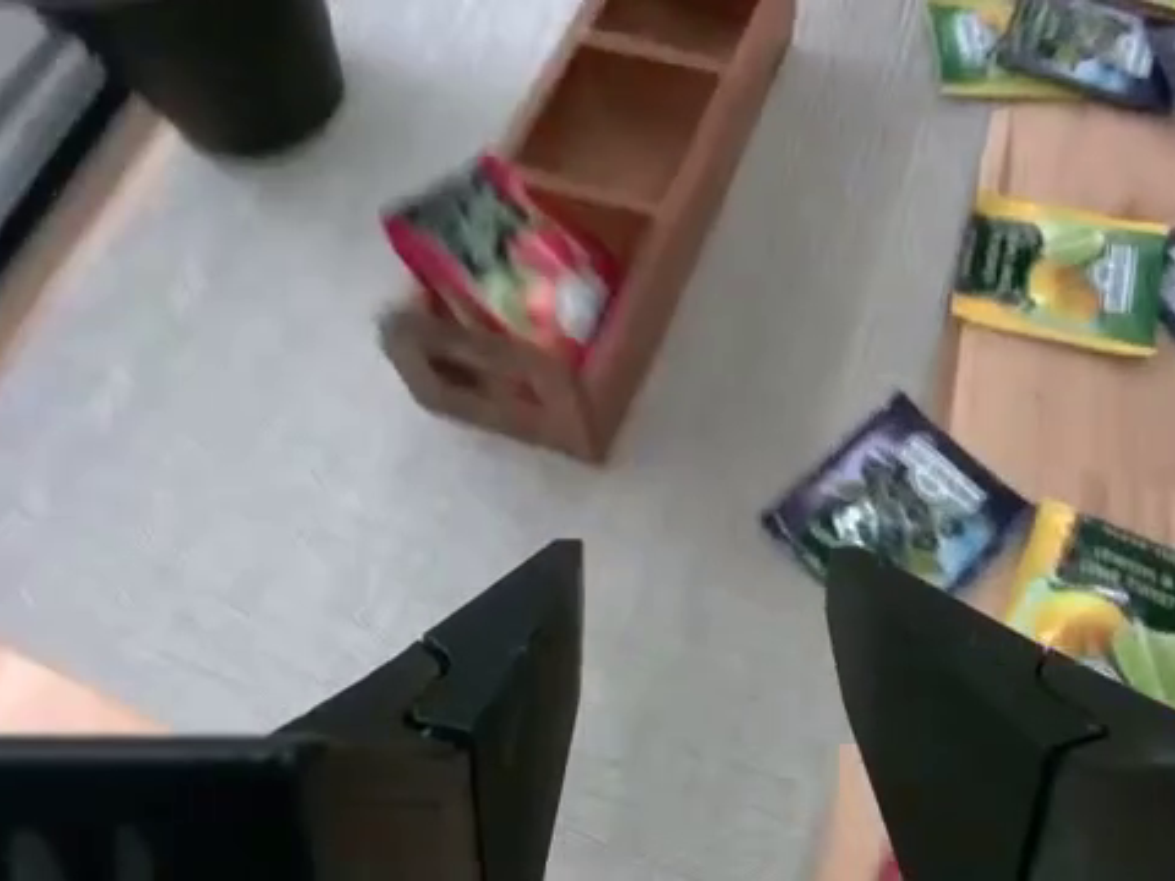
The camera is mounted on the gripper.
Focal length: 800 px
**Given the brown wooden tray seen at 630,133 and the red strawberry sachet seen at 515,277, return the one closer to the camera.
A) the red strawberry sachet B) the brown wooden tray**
A)

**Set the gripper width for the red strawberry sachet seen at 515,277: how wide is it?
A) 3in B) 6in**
A)

